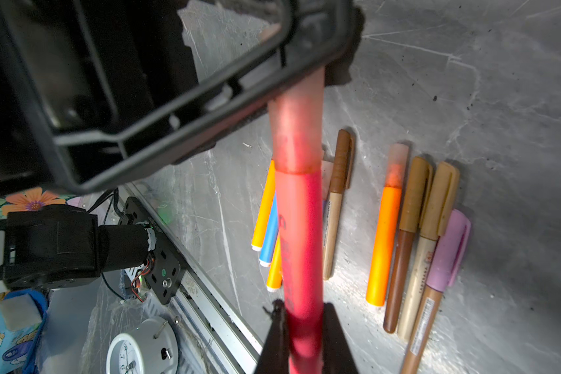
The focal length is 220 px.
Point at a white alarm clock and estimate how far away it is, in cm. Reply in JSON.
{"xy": [143, 349], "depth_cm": 27.4}
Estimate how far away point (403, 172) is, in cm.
18.9
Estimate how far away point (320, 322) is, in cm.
8.1
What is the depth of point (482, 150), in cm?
16.9
